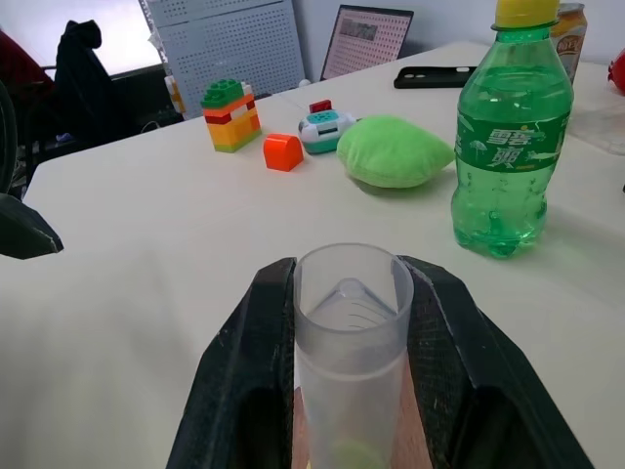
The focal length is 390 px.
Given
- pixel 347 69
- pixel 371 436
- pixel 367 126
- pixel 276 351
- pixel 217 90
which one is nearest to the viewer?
pixel 276 351

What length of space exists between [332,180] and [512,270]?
0.666ft

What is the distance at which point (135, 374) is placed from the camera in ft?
0.770

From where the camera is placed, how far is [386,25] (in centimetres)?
88.7

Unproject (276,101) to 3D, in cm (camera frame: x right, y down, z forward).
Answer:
(-5.3, -23.0, 66.1)

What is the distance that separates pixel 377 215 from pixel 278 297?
275 millimetres

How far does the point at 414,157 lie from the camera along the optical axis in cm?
33.4

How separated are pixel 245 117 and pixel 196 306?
317mm

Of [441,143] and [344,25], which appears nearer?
[441,143]

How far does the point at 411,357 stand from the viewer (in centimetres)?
8.7

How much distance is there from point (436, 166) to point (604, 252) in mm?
141

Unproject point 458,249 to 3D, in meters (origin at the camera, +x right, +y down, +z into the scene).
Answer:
(0.112, 0.011, 0.285)

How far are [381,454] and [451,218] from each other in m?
0.244

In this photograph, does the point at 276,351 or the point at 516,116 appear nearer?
the point at 276,351

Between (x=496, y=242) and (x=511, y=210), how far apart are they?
27mm

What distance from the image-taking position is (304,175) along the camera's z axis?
42.7 centimetres

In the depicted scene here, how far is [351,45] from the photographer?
3.310 feet

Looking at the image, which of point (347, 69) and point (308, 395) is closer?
point (308, 395)

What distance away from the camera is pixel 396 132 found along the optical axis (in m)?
0.348

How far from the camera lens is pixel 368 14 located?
0.947 metres

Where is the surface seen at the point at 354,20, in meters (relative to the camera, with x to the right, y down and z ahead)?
(0.122, -0.564, 1.002)

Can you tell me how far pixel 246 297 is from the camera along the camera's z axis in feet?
0.250

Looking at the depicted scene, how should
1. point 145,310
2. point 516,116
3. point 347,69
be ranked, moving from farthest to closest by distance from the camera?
point 347,69, point 145,310, point 516,116
